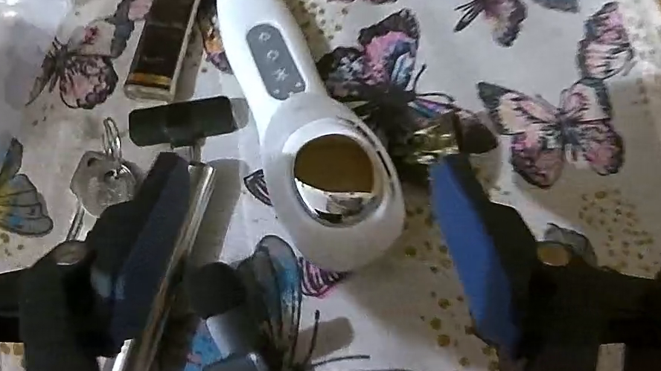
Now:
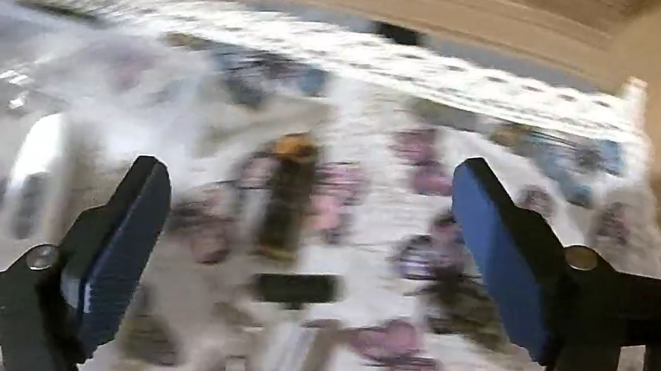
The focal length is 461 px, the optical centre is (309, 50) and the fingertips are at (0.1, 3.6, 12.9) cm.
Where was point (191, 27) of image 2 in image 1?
out of view
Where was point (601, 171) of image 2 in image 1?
out of view
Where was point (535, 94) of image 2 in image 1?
out of view
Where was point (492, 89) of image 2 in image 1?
out of view
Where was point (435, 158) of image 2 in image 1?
out of view
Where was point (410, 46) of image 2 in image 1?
out of view
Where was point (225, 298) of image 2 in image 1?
[102, 144]
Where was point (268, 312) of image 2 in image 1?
[151, 154]
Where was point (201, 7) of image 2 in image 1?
out of view
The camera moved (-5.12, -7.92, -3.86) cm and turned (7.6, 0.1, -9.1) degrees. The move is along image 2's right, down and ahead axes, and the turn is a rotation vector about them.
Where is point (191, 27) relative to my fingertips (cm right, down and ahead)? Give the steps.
Same point in image 1: out of view, so can't triangulate
Depth by eye ≈ 32.6 cm
Right of the camera ≈ -8.5 cm
Down from the camera ≈ -1.6 cm
Offset = (right, down, depth) − fingertips = (-8.5, -1.6, 32.6) − (0.1, 3.6, 12.9) = (-8.6, -5.2, 19.7) cm
Would the fingertips close on that exact spot? no
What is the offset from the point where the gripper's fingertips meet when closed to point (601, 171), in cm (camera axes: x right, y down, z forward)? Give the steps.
Same point in image 1: out of view, so can't triangulate
Depth by eye ≈ 28.1 cm
Right of the camera ≈ 21.5 cm
Down from the camera ≈ 8.9 cm
Offset = (right, down, depth) − fingertips = (21.5, 8.9, 28.1) − (0.1, 3.6, 12.9) = (21.4, 5.3, 15.2) cm
Would the fingertips close on that exact spot? no
